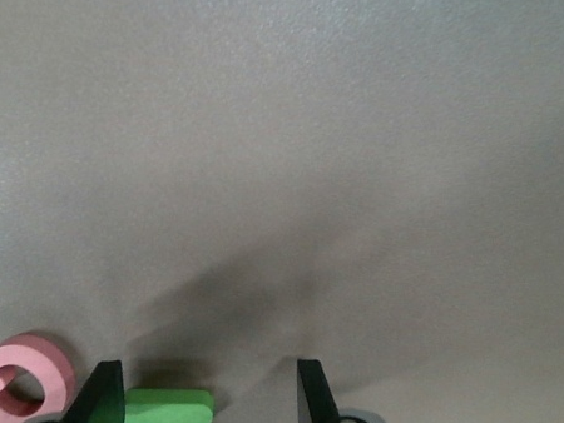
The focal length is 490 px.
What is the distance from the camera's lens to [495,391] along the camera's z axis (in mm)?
171

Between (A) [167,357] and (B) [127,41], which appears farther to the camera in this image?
(A) [167,357]

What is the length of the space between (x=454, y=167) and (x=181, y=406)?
11.5 cm

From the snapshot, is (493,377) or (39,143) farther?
(493,377)

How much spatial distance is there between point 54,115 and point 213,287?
0.239ft

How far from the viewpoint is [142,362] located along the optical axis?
0.160 metres

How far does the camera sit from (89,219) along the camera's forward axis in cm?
14.9

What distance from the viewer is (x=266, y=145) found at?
0.487 feet

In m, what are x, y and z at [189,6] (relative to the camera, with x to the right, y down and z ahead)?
(-0.027, -0.060, 0.139)

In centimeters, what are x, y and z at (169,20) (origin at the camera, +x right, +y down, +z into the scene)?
(-3.3, -5.6, 13.9)

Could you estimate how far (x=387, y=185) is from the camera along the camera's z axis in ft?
0.504

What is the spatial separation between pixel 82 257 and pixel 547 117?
0.495ft

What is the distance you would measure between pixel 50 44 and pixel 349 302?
0.122 m

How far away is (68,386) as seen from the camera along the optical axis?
6.05 inches

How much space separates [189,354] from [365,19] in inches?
4.70

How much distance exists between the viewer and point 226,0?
0.457 feet

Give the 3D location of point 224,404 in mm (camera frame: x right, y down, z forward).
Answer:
(-20, 66, 165)

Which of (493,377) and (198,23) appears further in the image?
(493,377)

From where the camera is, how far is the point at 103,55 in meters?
0.139

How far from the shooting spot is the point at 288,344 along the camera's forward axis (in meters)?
0.162

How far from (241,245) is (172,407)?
0.189 ft
